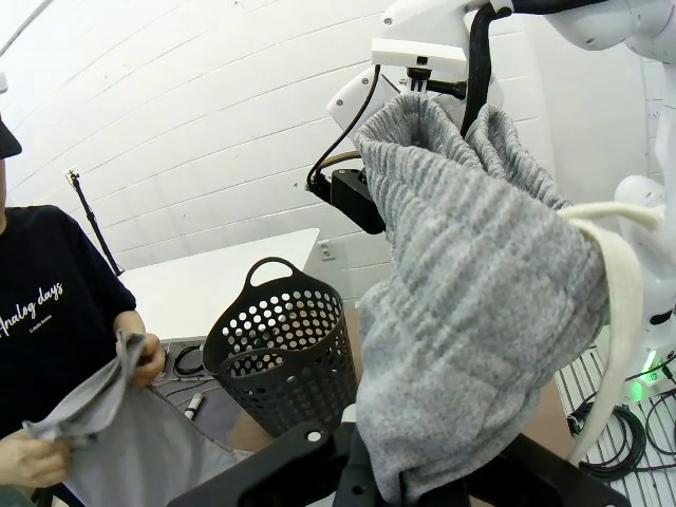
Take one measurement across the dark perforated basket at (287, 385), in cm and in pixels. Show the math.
Actual size: about 23.5 cm
Edges: (251, 414), (332, 289)
Size in pixels = sqrt((332 - 251)^2 + (414 - 289)^2) = 149 px
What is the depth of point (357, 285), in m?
2.014
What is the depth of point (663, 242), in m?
0.456
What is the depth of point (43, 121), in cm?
182.7
